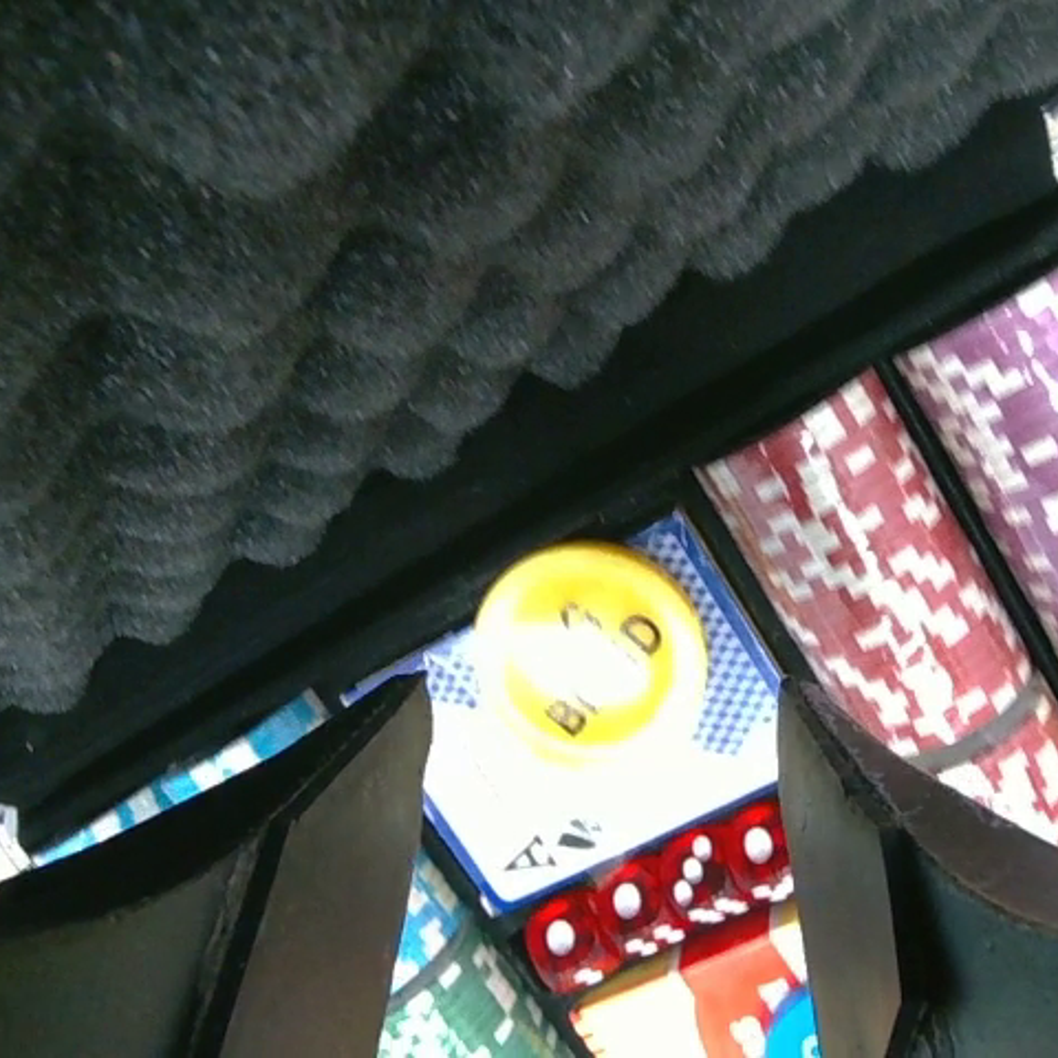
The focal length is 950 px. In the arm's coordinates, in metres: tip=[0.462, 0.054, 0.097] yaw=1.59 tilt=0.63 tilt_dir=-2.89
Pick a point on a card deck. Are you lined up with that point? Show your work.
Card deck: at (508, 814)
Spot straight below the gripper: (648, 602)
Gap right in the picture ≈ -0.034 m
Gap up in the picture ≈ -0.055 m
Picture right, in the arm's axes = (cos(yaw), sin(yaw)) = (cos(1.59), sin(1.59)) = (-0.019, 1.000)
Picture up, in the arm's axes = (-sin(yaw), cos(yaw)) = (-1.000, -0.019)
Move = gap right * picture right + gap up * picture up = -0.034 * (-0.019, 1.000) + (-0.055) * (-1.000, -0.019) = (0.056, -0.033) m
Target = tip + move = (0.462, 0.054) + (0.056, -0.033) = (0.518, 0.021) m
Distance to move = sqrt(0.056^2 + (-0.033)^2) = 0.065 m
Lined up (within 0.02 m)? 0.065 >= 0.02, so no
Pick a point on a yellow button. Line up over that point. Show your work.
Yellow button: at (596, 649)
Spot straight below the gripper: (648, 602)
Gap right in the picture ≈ -0.011 m
Gap up in the picture ≈ -0.011 m
Picture right, in the arm's axes = (cos(yaw), sin(yaw)) = (cos(1.59), sin(1.59)) = (-0.019, 1.000)
Picture up, in the arm's axes = (-sin(yaw), cos(yaw)) = (-1.000, -0.019)
Move = gap right * picture right + gap up * picture up = -0.011 * (-0.019, 1.000) + (-0.011) * (-1.000, -0.019) = (0.011, -0.011) m
Target = tip + move = (0.462, 0.054) + (0.011, -0.011) = (0.473, 0.043) m
Distance to move = sqrt(0.011^2 + (-0.011)^2) = 0.016 m
Already lined up (within 0.02 m)? 0.016 < 0.02, so yes
